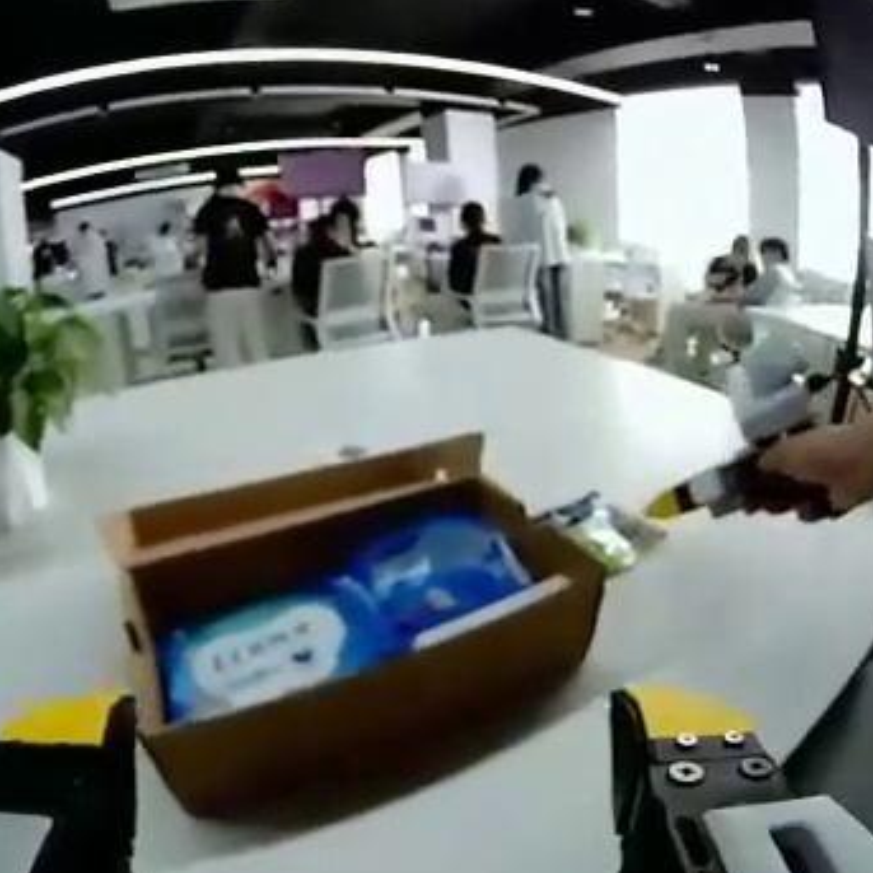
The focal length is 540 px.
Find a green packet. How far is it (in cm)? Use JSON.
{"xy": [604, 528], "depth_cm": 51.0}
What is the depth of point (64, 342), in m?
0.601
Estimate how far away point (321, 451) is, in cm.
73.4
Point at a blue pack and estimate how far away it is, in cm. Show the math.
Position in the image: (441, 566)
Edges: (373, 598), (505, 537)
Span in pixels = √((505 - 373)² + (598 - 537)²) = 145 px
Real span ≈ 10.9 cm
Depth = focal length × real span / span in pixels = 540 × 10.9 / 145 = 40.6 cm
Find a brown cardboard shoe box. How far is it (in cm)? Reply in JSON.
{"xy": [209, 553], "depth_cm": 36.8}
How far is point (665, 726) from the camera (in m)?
0.084
